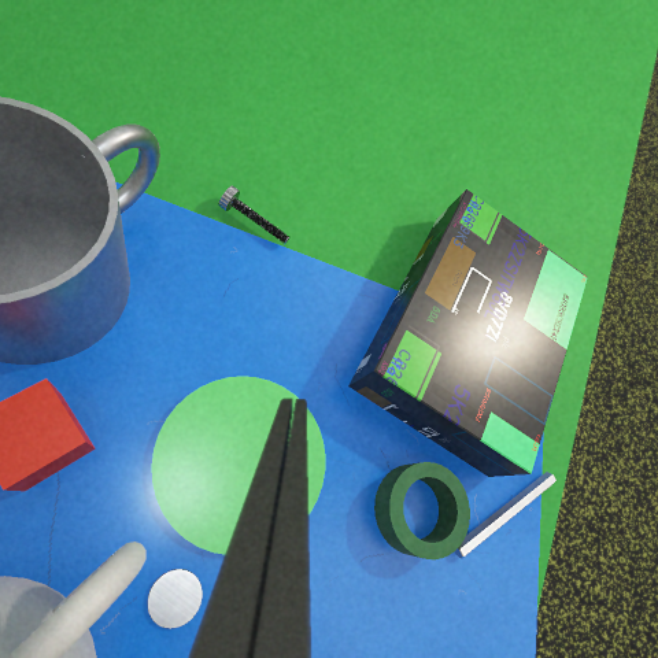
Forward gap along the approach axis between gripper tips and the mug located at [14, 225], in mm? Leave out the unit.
119
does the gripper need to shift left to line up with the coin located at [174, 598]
yep
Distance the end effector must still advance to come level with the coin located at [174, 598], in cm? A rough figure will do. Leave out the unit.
2
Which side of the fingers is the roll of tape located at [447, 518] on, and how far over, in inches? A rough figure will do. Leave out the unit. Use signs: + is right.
+3
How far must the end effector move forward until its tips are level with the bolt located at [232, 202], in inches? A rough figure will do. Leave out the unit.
7
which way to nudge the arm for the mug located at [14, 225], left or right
left
